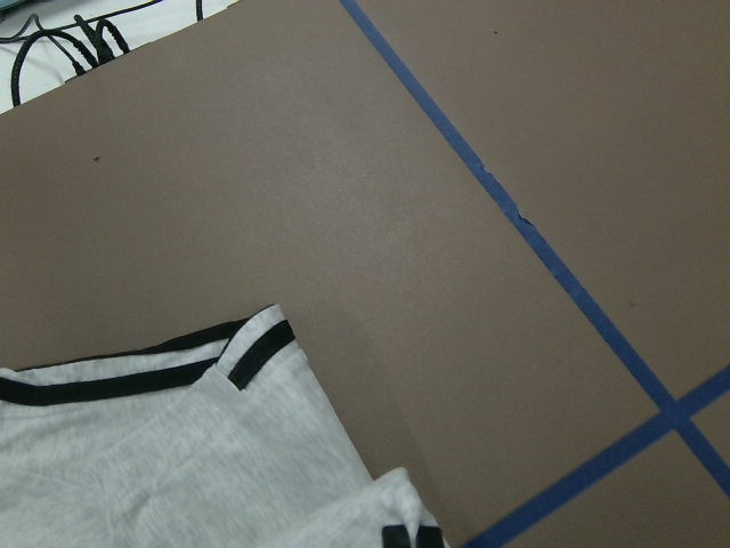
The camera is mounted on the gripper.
What is the distance between the camera and the surface at <41, 254>? [cm] No need to be exact. Digits only.
33
Depth to the striped sleeves at <245, 348>, please. [cm] No need to be exact. Digits only.
29
Tell me the distance from the viewpoint to the surface at <454, 257>. [cm] No need to be exact. Digits only.
32
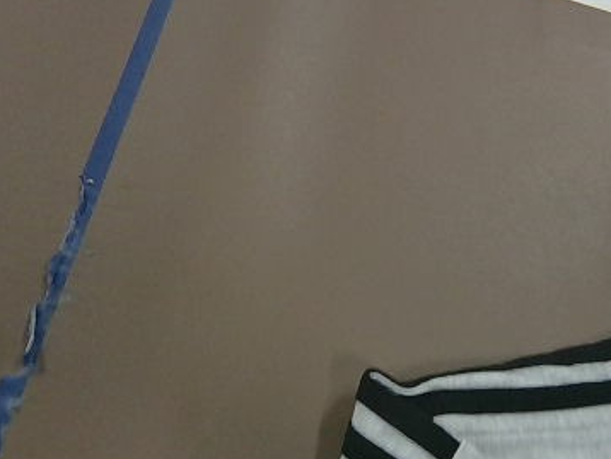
What is the distance between the camera and the striped sleeves at <405, 449>? [cm] No need to be exact. Digits only.
33
Depth to the surface at <342, 169>, please. [cm] No need to be exact. Digits only.
39
Tell me the distance from the viewpoint to the surface at <586, 58>. [cm] No need to be exact. Digits only.
45
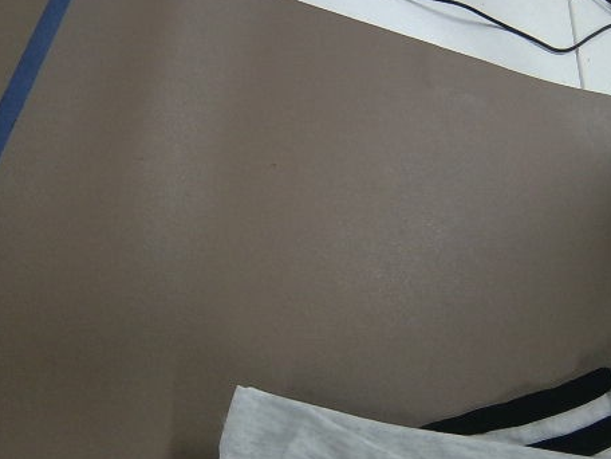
What is the distance between the camera and the surface at <269, 293>? [cm] No need to be exact. Digits only.
27
Depth to the surface at <48, 98>, please. [cm] No need to be exact. Digits only.
28
Tell me the distance from the viewpoint to the surface at <497, 258>. [cm] No need to be exact. Digits only.
32
